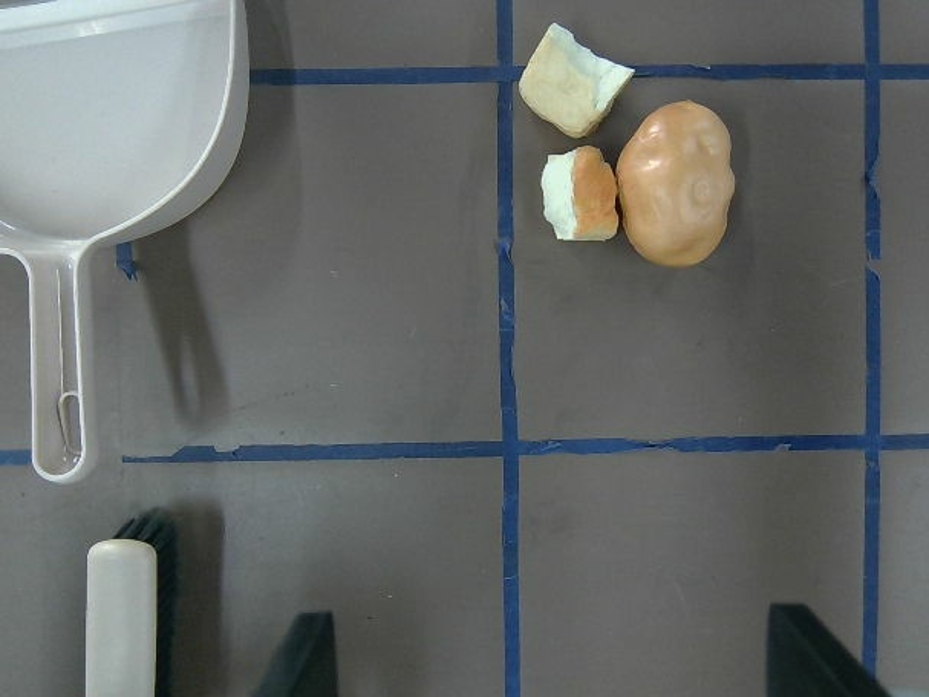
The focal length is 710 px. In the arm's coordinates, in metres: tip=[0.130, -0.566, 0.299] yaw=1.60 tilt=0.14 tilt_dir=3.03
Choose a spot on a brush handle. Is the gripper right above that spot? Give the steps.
Brush handle: at (120, 616)
Where the gripper would land: (505, 470)
Error right in the picture ≈ -0.224 m
Error up in the picture ≈ -0.071 m
Picture right, in the arm's axes = (cos(yaw), sin(yaw)) = (cos(1.60), sin(1.60)) = (-0.029, 1.000)
Picture up, in the arm's axes = (-sin(yaw), cos(yaw)) = (-1.000, -0.029)
Move = error right * picture right + error up * picture up = -0.224 * (-0.029, 1.000) + (-0.071) * (-1.000, -0.029) = (0.077, -0.222) m
Goal = tip + move = (0.130, -0.566) + (0.077, -0.222) = (0.207, -0.788) m
Distance to move = sqrt(0.077^2 + (-0.222)^2) = 0.235 m
Lined up (within 0.02 m)? 0.235 >= 0.02, so no
